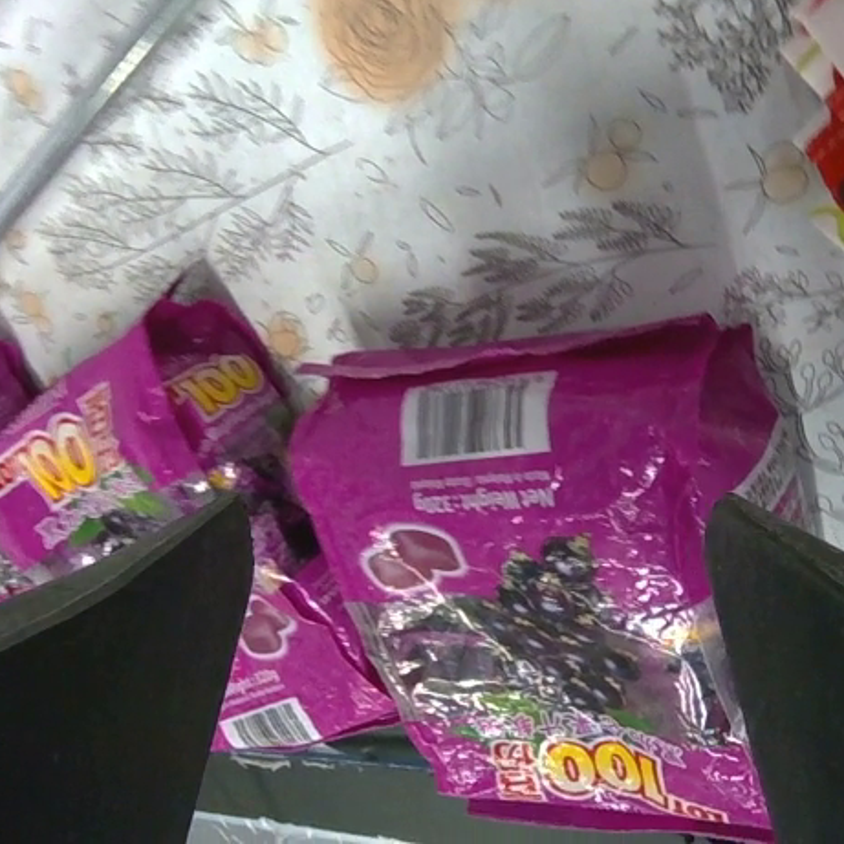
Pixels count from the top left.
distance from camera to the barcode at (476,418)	20.6cm.
